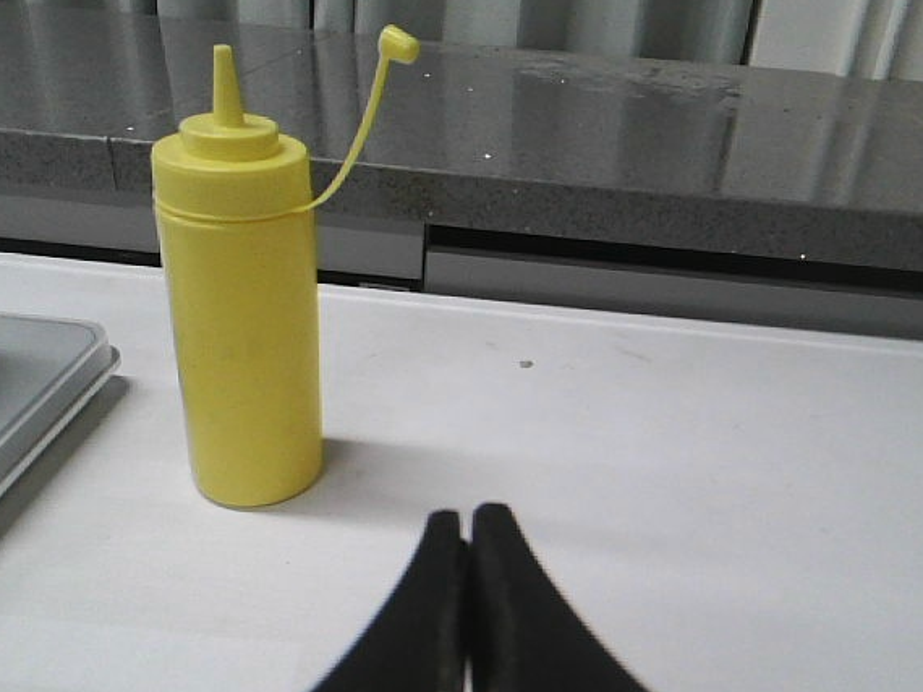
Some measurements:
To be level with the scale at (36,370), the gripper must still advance 27.1 cm.
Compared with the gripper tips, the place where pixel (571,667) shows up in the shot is lower.
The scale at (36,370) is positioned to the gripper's left.
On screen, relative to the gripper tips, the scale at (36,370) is higher.
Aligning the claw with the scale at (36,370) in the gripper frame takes 21.9 cm to the left and 7.8 cm down.
